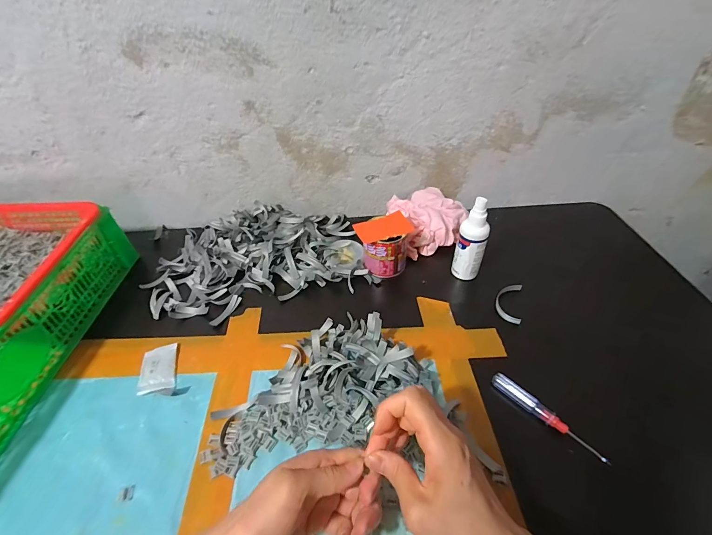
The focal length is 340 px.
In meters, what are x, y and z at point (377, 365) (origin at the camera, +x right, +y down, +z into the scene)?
(0.024, 0.108, 0.376)

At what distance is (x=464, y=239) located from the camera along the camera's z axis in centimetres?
46.8

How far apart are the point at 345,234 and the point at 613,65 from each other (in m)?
0.473

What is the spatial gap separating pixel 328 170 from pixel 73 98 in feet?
1.231

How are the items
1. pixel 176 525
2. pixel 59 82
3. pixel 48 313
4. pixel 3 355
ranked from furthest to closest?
pixel 59 82 > pixel 48 313 > pixel 3 355 > pixel 176 525

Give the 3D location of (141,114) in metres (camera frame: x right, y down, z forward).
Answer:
(-0.318, -0.226, 0.504)

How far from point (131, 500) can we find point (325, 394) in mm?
201

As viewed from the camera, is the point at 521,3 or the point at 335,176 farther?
the point at 335,176

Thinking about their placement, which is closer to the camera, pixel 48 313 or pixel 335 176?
pixel 48 313

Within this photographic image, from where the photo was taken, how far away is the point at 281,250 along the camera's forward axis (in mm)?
533

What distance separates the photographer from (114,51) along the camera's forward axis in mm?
450

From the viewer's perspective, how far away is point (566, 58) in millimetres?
486

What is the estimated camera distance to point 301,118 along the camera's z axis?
1.704ft

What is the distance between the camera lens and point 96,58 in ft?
1.495

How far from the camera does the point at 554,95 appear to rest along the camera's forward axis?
521 millimetres

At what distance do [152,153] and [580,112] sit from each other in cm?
68.4

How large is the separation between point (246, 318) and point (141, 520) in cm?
23.4

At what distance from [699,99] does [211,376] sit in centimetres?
83.1

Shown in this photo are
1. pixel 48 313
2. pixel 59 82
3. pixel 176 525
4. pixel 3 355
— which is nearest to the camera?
pixel 176 525

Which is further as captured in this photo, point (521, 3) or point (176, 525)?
point (521, 3)

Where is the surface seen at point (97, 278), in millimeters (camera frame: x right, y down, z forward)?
(-379, 16, 500)

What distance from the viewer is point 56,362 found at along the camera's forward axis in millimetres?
430

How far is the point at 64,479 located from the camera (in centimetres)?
33.2
